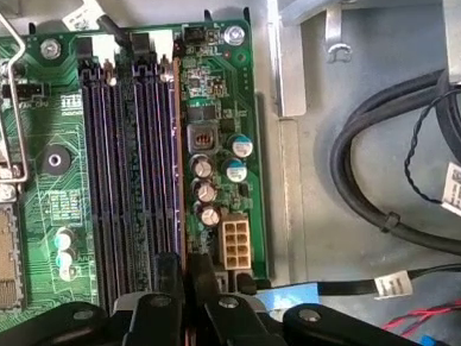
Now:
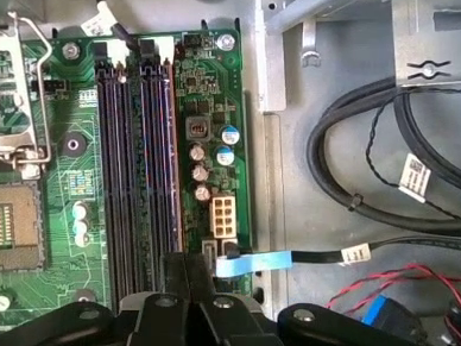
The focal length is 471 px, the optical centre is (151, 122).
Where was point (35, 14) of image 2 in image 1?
[5, 5]
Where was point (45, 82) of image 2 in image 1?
[19, 87]
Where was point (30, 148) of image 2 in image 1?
[3, 165]
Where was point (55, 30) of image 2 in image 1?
[32, 25]
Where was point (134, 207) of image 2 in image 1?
[129, 233]
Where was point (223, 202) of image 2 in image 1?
[236, 227]
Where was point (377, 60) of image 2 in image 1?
[409, 54]
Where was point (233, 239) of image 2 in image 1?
[248, 271]
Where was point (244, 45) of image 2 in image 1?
[255, 39]
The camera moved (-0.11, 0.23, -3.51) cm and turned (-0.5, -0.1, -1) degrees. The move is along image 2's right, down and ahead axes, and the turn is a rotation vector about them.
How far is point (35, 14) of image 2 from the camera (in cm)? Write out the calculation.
Match in image 1: (5, 5)
Lens distortion: small
With the camera's turn undone = (5, 5) rotated by (0.5, 0.1, 1) degrees = (8, -2)
Parallax in x = 8 - 35 = -27 px
Pixels from centre = 8 - 151 = -143 px
Depth = (focal length × move right - pixels from centre × move ahead) / parallax = (471 × (-0.11) - (-143) × (-3.51)) / (-27) = (-51.81 - 501.93) / (-27) = -553.74 / (-27) = 20.5 cm
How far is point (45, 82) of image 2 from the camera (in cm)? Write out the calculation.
Match in image 1: (19, 87)
Lens distortion: small
With the camera's turn undone = (19, 87) rotated by (0.5, 0.1, 1) degrees = (20, 81)
Parallax in x = 20 - 45 = -25 px
Pixels from centre = 20 - 151 = -131 px
Depth = (focal length × move right - pixels from centre × move ahead) / parallax = (471 × (-0.11) - (-131) × (-3.51)) / (-25) = (-51.81 - 459.81) / (-25) = -511.62 / (-25) = 20.5 cm
